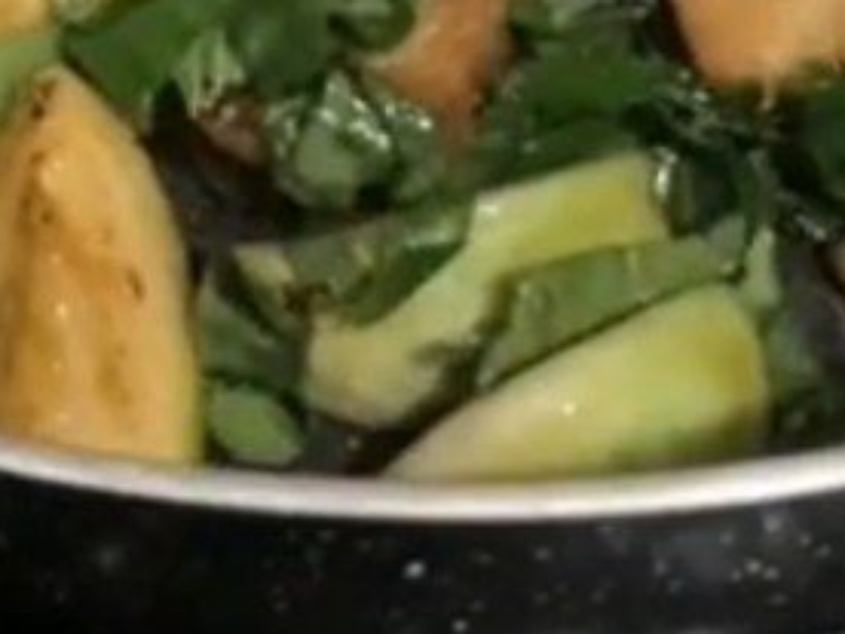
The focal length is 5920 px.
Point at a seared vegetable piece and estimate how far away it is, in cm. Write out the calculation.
Position in the image: (457, 286)
Opposite edges: (304, 369), (656, 173)
Apparent size = sqrt((656 - 304)**2 + (369 - 173)**2) = 403 px
Actual size ~ 4.3 cm
Depth = focal length * actual size / apparent size = 5920 * 4.3 / 403 = 63.2 cm
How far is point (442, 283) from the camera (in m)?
0.63
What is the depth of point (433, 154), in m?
0.65
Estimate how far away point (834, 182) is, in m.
0.65
